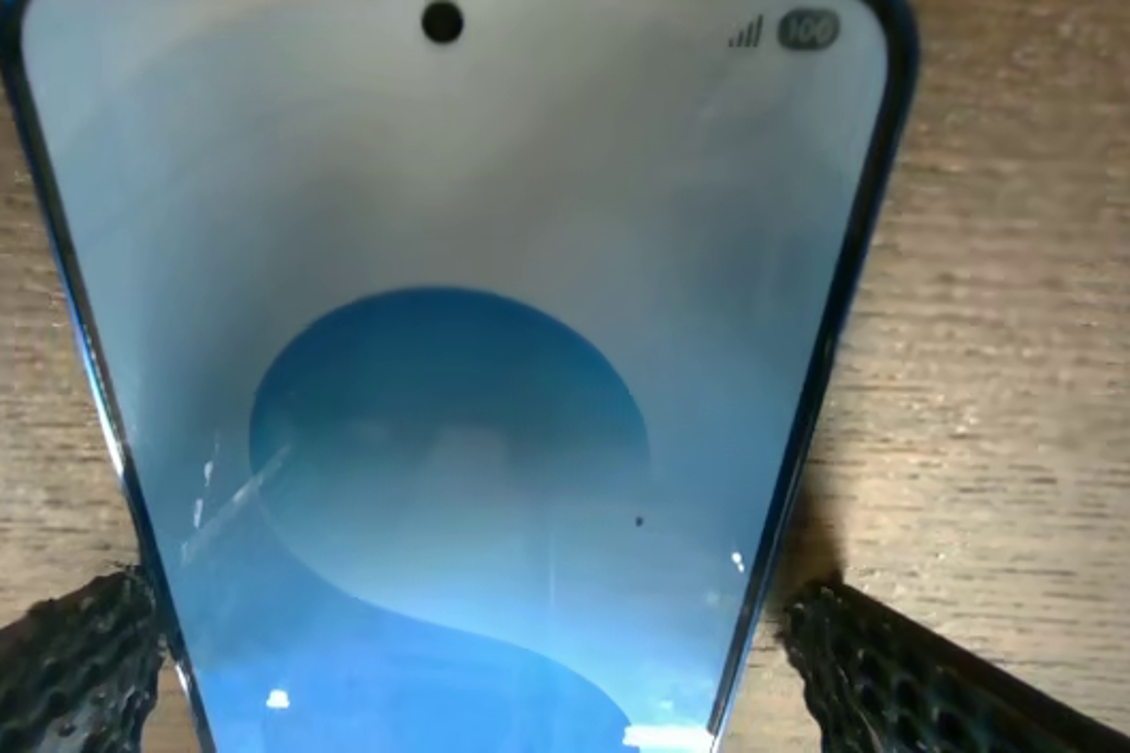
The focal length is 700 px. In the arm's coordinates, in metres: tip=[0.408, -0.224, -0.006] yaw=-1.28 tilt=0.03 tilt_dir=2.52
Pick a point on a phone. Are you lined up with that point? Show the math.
Phone: at (461, 218)
Spot straight below the gripper: (486, 615)
Error right in the image ≈ -0.003 m
Error up in the image ≈ 0.056 m
Image right, in the arm's axes = (cos(yaw), sin(yaw)) = (cos(-1.28), sin(-1.28)) = (0.287, -0.958)
Image up, in the arm's axes = (-sin(yaw), cos(yaw)) = (0.958, 0.287)
Move = error right × image right + error up × image up = -0.003 × (0.287, -0.958) + 0.056 × (0.958, 0.287) = (0.053, 0.019) m
New position = tip + move = (0.408, -0.224) + (0.053, 0.019) = (0.461, -0.205) m
Distance to move = √(0.053² + 0.019²) = 0.056 m
Lined up (within 0.02 m)? 0.056 ≥ 0.02, so no
